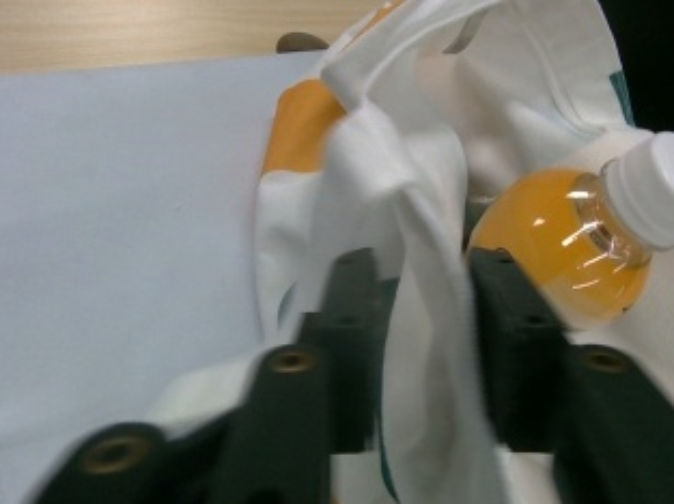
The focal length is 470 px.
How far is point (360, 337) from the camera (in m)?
0.076
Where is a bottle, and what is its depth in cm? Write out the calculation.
Position in the image: (580, 222)
Edges: (553, 169), (649, 265)
Size in the image = √((649 - 553)² + (265 - 169)²) = 136 px
Actual size ≈ 4.4 cm
Depth = focal length · actual size / size in the image = 470 · 4.4 / 136 = 15.2 cm
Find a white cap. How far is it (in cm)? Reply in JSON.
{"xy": [666, 188], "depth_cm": 12.5}
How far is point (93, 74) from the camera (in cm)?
25.3
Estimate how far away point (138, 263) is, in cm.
22.1
